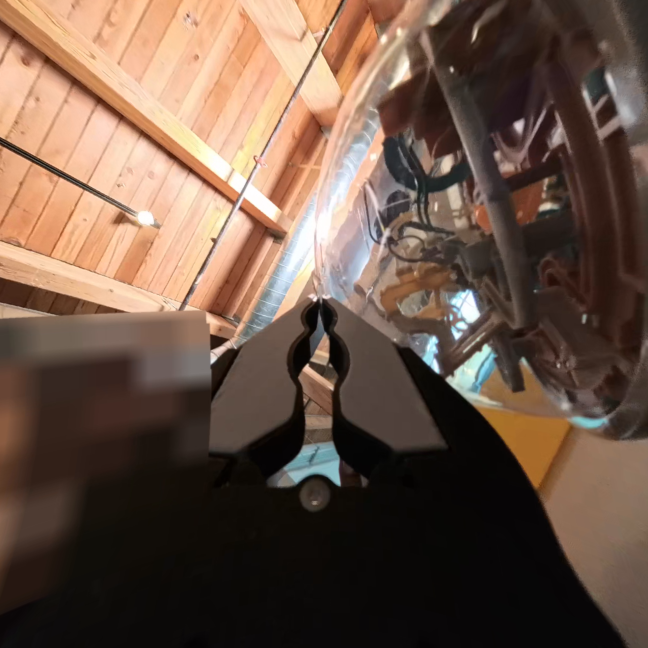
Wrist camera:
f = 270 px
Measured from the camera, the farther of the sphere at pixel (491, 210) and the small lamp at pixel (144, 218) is the small lamp.
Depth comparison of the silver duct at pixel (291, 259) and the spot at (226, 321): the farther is the spot at (226, 321).
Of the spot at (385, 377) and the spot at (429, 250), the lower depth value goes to the spot at (385, 377).
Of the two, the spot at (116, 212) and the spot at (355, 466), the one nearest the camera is the spot at (355, 466).
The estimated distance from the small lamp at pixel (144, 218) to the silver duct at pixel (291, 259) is 1154 mm.
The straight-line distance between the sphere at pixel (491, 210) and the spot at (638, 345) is 51 mm.
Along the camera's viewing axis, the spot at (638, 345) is 68 mm out.
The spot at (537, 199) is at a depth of 75 mm.
